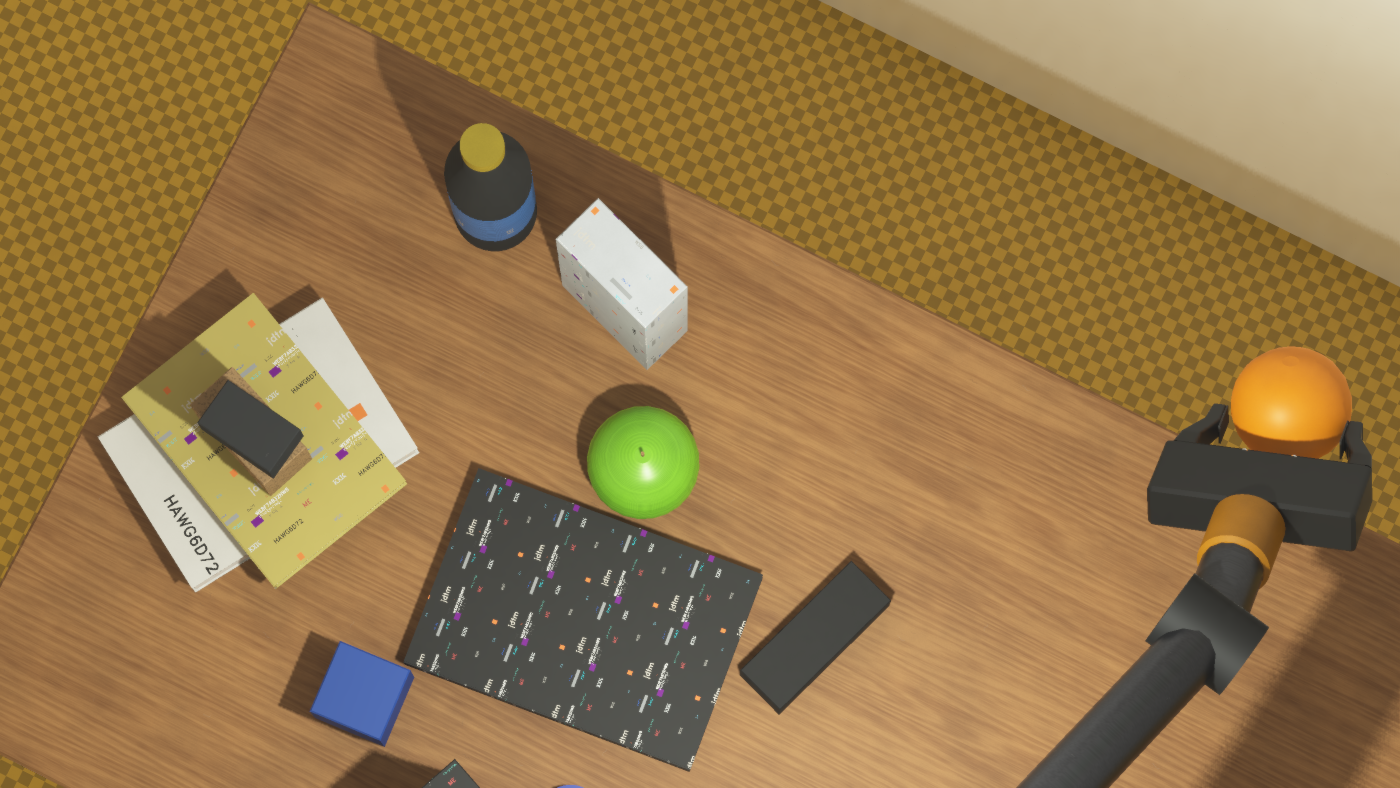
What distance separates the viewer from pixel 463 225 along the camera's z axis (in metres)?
3.540

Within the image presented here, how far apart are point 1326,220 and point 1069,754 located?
1164 millimetres

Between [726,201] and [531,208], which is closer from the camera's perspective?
[531,208]

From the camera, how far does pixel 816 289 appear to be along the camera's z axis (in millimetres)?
3594

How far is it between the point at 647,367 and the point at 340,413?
0.221 metres

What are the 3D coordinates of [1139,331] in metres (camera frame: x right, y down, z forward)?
(0.378, -0.054, 4.321)

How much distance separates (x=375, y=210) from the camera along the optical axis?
360.3 cm

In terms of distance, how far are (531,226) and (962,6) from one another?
67.7cm

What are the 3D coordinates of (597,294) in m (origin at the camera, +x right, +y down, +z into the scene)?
(-0.071, -0.069, 3.471)

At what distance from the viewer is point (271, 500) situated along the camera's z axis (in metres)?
3.529

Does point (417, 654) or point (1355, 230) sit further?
point (1355, 230)

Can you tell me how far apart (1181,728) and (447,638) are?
52.1 centimetres

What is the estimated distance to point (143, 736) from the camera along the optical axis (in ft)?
11.628

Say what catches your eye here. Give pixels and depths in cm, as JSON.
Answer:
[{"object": "block", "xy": [815, 637], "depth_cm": 351.8}]

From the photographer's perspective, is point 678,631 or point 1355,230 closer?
point 678,631

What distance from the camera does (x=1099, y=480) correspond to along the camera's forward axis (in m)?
3.573

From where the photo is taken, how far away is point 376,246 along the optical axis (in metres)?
3.599

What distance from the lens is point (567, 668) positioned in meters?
3.533
